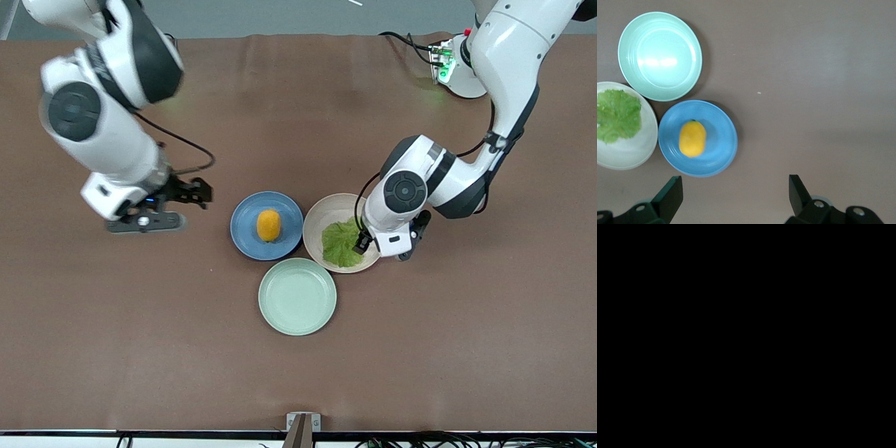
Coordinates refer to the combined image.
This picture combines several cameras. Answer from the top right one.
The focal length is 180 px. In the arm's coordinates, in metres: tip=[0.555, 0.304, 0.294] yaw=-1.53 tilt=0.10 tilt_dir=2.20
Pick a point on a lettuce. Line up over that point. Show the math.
Lettuce: at (616, 115)
Spot straight below the gripper: (751, 116)
Gap right in the image ≈ -0.315 m
Gap up in the image ≈ 0.012 m
Image right, in the arm's axes = (cos(yaw), sin(yaw)) = (cos(-1.53), sin(-1.53)) = (0.041, -0.999)
Image up, in the arm's axes = (-sin(yaw), cos(yaw)) = (0.999, 0.041)
Move = gap right × image right + gap up × image up = -0.315 × (0.041, -0.999) + 0.012 × (0.999, 0.041) = (-0.001, 0.315) m
New position = tip + move = (0.555, 0.304) + (-0.001, 0.315) = (0.554, 0.619) m
Length of the move = √((-0.001)² + 0.315²) = 0.315 m
Lined up before the move (within 0.02 m)? 0.315 ≥ 0.02, so no
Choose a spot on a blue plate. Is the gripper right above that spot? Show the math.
Blue plate: at (723, 140)
Spot straight below the gripper: (751, 116)
Gap right in the image ≈ -0.072 m
Gap up in the image ≈ -0.058 m
Image right, in the arm's axes = (cos(yaw), sin(yaw)) = (cos(-1.53), sin(-1.53)) = (0.041, -0.999)
Image up, in the arm's axes = (-sin(yaw), cos(yaw)) = (0.999, 0.041)
Move = gap right × image right + gap up × image up = -0.072 × (0.041, -0.999) + (-0.058) × (0.999, 0.041) = (-0.061, 0.070) m
New position = tip + move = (0.555, 0.304) + (-0.061, 0.070) = (0.494, 0.374) m
Length of the move = √((-0.061)² + 0.070²) = 0.093 m
Lined up (within 0.02 m)? 0.093 ≥ 0.02, so no
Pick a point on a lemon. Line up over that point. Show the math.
Lemon: at (692, 138)
Spot straight below the gripper: (751, 116)
Gap right in the image ≈ -0.132 m
Gap up in the image ≈ -0.039 m
Image right, in the arm's axes = (cos(yaw), sin(yaw)) = (cos(-1.53), sin(-1.53)) = (0.041, -0.999)
Image up, in the arm's axes = (-sin(yaw), cos(yaw)) = (0.999, 0.041)
Move = gap right × image right + gap up × image up = -0.132 × (0.041, -0.999) + (-0.039) × (0.999, 0.041) = (-0.044, 0.130) m
New position = tip + move = (0.555, 0.304) + (-0.044, 0.130) = (0.511, 0.434) m
Length of the move = √((-0.044)² + 0.130²) = 0.137 m
Lined up before the move (within 0.02 m)? 0.137 ≥ 0.02, so no
